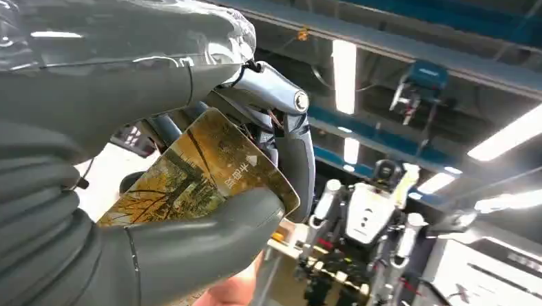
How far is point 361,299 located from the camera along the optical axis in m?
1.890

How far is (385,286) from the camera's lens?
180.8 cm

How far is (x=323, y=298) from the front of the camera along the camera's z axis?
1.936 metres

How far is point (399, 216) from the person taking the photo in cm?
188.4

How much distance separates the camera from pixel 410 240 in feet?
5.822

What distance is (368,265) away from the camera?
6.437 ft
